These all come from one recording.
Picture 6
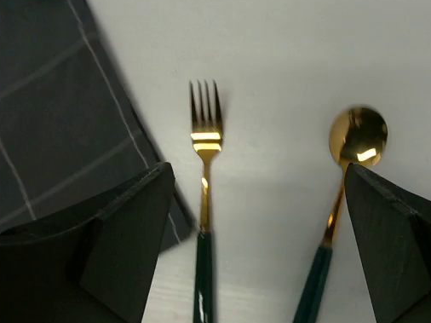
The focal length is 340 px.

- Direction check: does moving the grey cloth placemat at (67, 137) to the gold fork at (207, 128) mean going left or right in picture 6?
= right
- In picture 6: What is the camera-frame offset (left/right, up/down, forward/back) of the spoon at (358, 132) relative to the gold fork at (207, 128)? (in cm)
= right 10.7, down 0.2, back 2.1
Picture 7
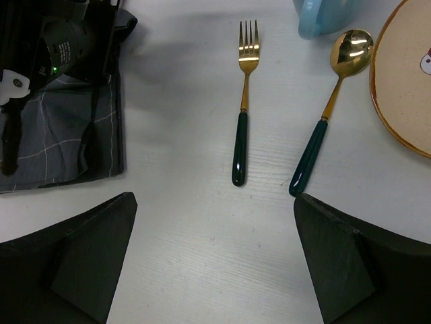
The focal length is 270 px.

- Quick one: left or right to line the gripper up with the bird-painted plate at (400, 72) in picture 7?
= right
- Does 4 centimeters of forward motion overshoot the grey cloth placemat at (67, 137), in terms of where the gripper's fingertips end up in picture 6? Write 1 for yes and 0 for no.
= 0
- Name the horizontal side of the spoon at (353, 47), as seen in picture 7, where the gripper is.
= left
